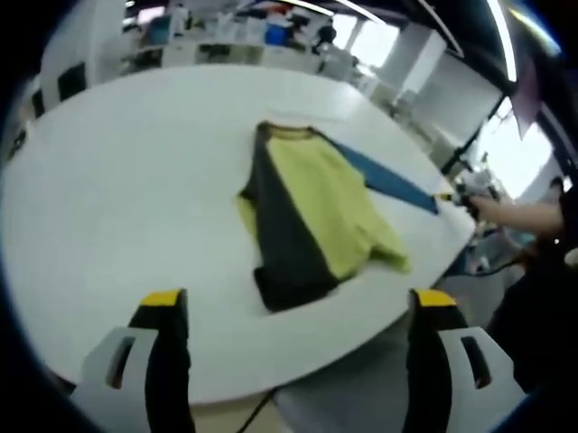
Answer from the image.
Looking at the blue template seen at 388,179 and point 216,327, the one further back is the blue template seen at 388,179.
distance from the blue template seen at 388,179 to point 171,109 is roughly 63.9 cm
Depth-wise, point 252,72 exceeds point 287,226 by 43.6 cm.
